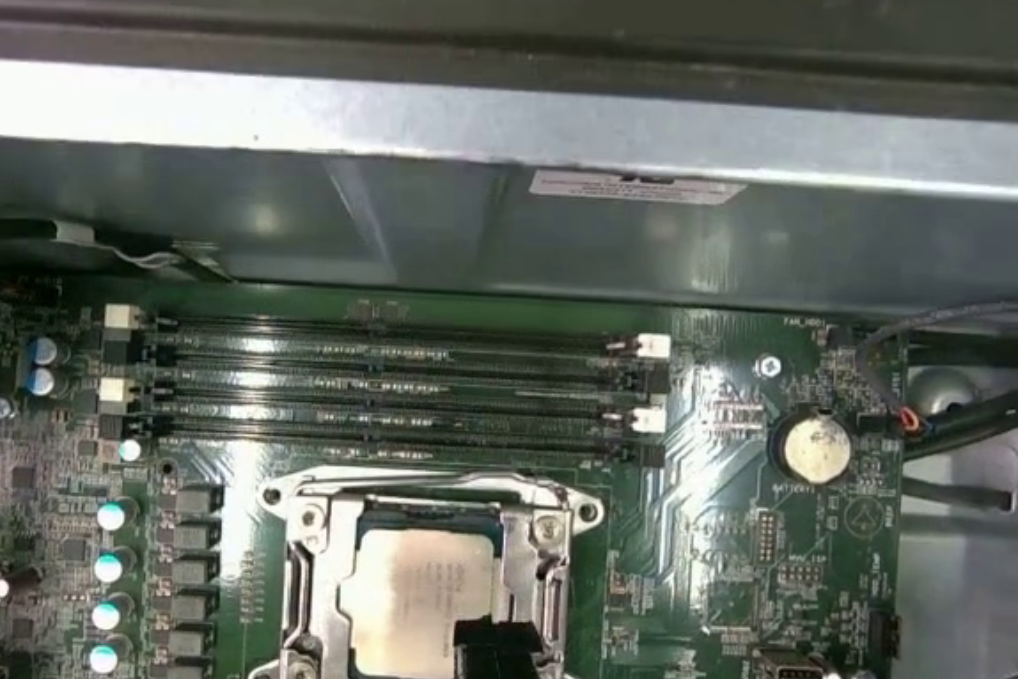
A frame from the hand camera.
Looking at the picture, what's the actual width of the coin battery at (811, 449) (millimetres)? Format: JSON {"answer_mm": 25}
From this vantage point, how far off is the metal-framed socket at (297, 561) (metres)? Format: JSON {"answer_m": 0.208}
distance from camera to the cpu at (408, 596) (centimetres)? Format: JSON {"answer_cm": 20.5}
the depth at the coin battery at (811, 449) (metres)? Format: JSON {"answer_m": 0.209}
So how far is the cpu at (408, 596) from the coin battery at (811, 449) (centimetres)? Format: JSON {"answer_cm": 12.8}
